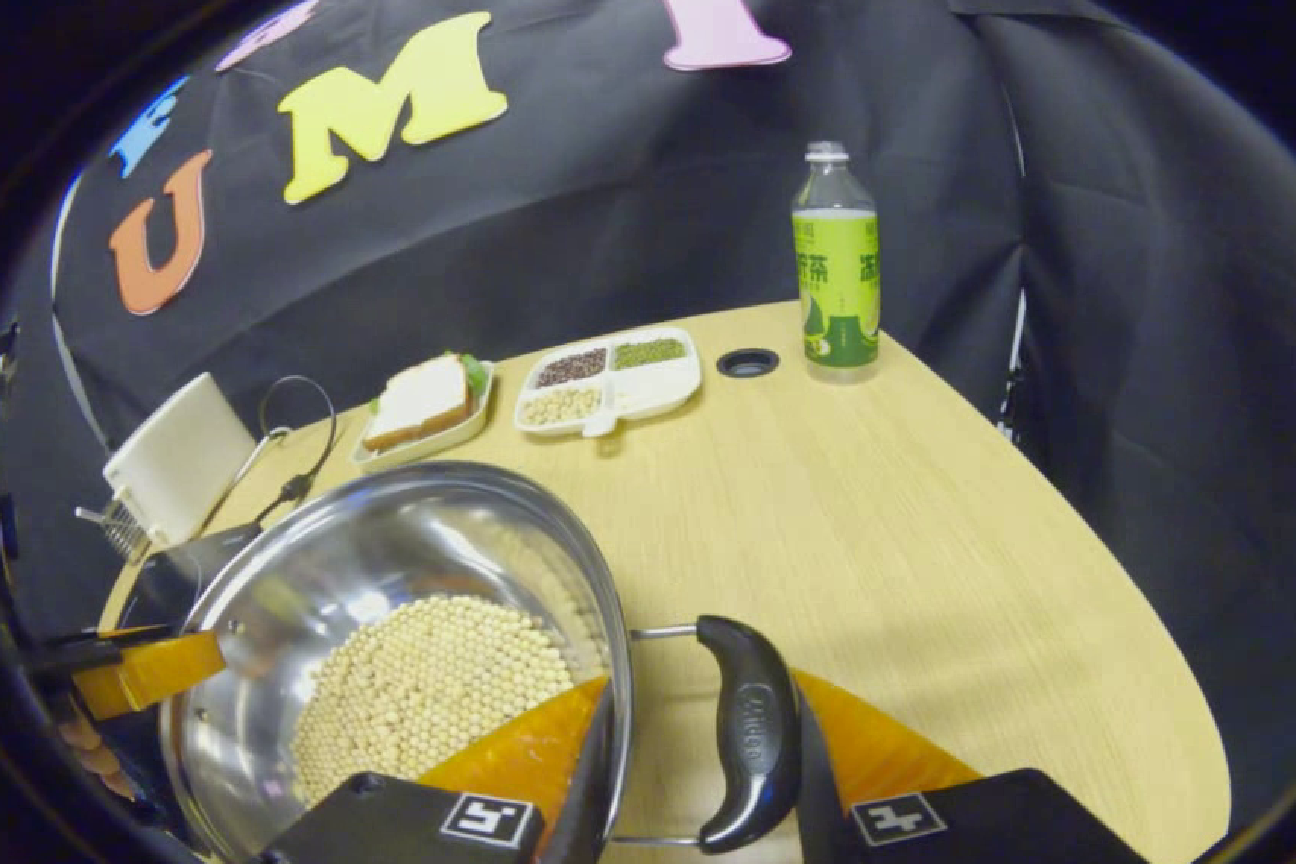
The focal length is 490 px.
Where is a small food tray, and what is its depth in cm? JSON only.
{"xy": [637, 391], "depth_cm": 39.1}
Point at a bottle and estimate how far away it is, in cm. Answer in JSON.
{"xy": [833, 211], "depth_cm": 27.0}
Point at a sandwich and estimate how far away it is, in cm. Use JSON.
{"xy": [427, 398], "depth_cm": 41.7}
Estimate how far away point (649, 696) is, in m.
0.194
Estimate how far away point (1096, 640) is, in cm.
15.6
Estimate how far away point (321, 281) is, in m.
0.506
